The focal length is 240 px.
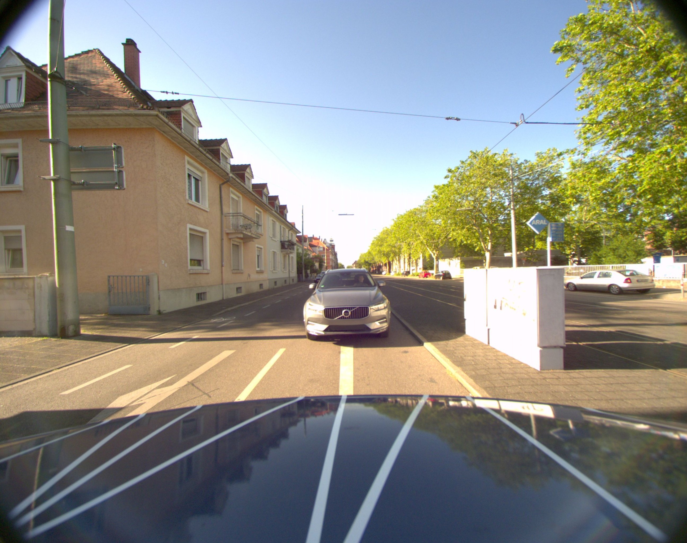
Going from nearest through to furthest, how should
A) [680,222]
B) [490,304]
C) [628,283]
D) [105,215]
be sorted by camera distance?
[490,304], [105,215], [628,283], [680,222]

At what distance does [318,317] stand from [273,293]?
14.7 meters

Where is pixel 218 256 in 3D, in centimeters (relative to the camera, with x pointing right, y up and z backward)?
(-716, 101, -1370)

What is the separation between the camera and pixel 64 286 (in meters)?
5.84

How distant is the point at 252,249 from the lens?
1856cm

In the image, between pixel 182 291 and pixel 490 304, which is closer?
pixel 490 304

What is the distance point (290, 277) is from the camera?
30.4 meters

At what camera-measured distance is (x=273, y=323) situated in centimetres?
829

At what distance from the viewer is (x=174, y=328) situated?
791 cm

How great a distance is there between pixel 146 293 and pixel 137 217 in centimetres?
292

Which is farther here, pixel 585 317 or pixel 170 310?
pixel 170 310

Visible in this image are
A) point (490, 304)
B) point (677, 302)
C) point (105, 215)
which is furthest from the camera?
point (677, 302)

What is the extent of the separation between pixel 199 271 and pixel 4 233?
6.56 metres

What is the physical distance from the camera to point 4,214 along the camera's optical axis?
30.2ft

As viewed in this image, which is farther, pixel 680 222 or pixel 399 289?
pixel 680 222

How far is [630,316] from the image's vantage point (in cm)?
740

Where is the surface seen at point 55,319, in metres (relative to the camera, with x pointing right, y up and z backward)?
(-6.93, -1.07, -5.78)

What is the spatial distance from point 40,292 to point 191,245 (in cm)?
616

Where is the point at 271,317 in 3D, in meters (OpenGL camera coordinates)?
(-2.87, -1.69, -9.48)

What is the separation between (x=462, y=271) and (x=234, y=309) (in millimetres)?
38863

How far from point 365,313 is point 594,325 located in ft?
20.1

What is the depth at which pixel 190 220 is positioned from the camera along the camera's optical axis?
36.9ft

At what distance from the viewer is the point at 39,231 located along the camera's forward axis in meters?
9.21
